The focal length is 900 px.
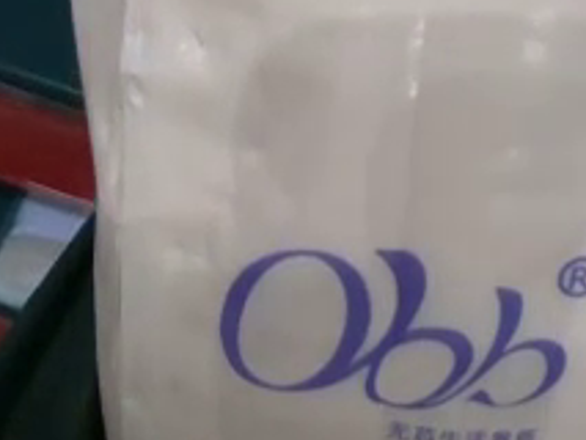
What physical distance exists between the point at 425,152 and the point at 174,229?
22mm

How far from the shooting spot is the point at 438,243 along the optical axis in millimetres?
74

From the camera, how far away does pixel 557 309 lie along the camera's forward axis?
0.076m

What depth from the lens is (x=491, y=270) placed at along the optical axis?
0.075m

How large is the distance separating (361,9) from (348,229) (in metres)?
0.018

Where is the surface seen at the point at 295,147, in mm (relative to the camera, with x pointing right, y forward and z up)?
(0, 73, 6)

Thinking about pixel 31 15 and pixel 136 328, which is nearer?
pixel 136 328

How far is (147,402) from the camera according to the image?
0.082 meters

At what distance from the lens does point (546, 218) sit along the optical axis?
73 millimetres

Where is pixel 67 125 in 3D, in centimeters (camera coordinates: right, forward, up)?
(-8.8, 35.6, 3.6)

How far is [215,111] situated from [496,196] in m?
0.024

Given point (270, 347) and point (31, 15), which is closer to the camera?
point (270, 347)

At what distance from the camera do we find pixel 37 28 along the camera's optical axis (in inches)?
14.43

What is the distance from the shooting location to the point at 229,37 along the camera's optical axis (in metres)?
0.071

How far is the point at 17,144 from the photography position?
0.366m

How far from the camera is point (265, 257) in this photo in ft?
0.249

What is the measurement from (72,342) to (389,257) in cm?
3.7

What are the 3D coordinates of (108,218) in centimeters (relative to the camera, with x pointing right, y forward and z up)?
(-1.6, 7.9, 0.0)

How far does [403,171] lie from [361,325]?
14mm

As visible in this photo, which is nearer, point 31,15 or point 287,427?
point 287,427
